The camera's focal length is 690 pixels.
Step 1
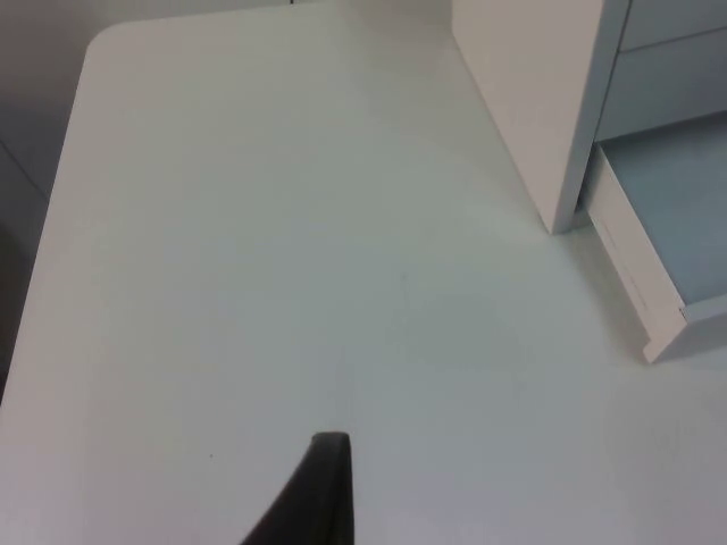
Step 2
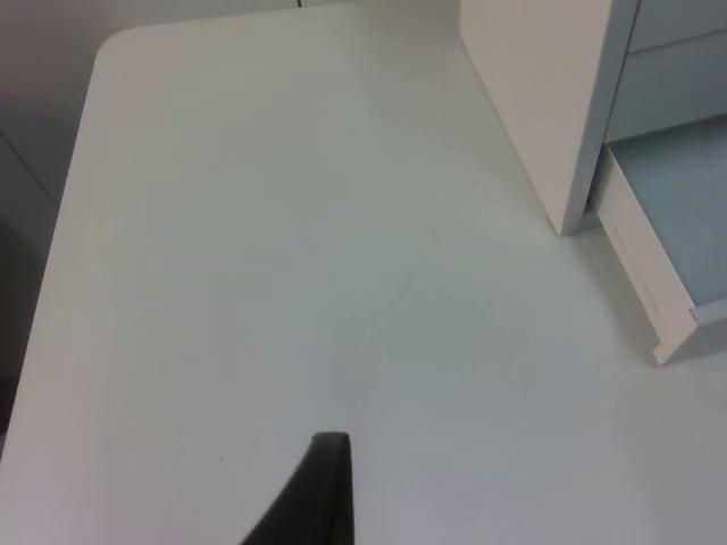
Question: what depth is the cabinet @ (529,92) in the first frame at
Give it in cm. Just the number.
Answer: 51.6

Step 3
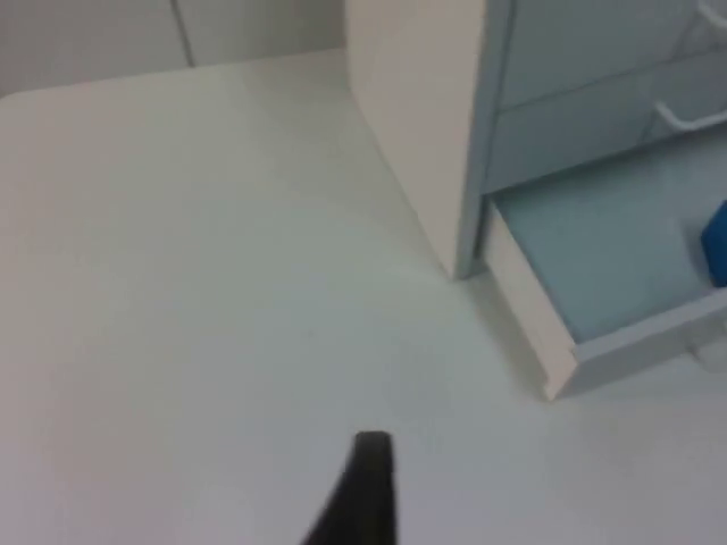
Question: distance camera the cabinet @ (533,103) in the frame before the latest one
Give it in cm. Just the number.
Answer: 53.1

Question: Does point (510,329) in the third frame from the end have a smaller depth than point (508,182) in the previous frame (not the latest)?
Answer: yes

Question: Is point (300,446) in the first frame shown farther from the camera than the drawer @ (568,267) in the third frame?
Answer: no

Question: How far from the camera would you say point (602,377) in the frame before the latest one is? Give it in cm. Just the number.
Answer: 48.0

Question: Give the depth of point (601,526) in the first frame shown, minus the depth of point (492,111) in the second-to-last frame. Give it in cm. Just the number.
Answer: -20.5

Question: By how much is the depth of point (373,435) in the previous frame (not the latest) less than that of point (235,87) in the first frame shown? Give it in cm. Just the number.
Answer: 20.3

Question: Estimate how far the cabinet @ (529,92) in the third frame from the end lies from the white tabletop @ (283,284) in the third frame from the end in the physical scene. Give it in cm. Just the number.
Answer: 23.5

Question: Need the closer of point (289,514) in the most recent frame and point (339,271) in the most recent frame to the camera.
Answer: point (289,514) in the most recent frame

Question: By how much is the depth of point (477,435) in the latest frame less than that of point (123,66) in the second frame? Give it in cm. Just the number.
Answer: 23.4

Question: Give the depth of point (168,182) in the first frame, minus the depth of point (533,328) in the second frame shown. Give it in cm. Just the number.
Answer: 10.8

